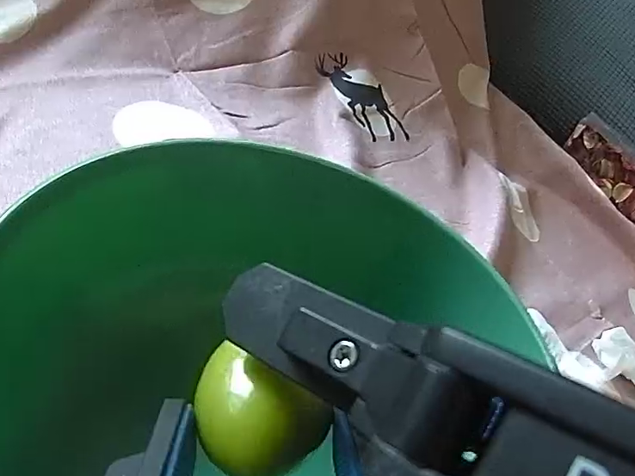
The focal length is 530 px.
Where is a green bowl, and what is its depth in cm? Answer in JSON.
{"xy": [84, 310], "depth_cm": 16.8}
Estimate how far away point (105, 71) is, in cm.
35.0
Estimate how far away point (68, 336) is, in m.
0.163
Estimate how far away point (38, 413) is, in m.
0.146
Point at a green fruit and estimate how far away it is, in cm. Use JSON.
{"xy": [256, 423], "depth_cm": 10.1}
